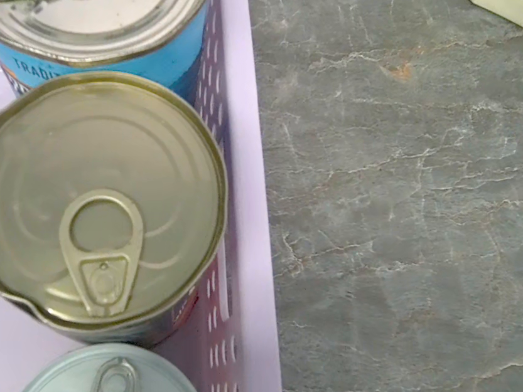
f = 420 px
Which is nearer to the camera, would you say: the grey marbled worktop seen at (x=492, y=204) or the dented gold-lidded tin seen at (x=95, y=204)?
The dented gold-lidded tin
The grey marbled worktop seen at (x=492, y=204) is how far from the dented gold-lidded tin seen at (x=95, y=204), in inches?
10 in
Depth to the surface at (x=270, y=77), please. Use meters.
0.28 m
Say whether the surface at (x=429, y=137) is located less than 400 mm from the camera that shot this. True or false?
True
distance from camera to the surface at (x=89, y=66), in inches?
5 in
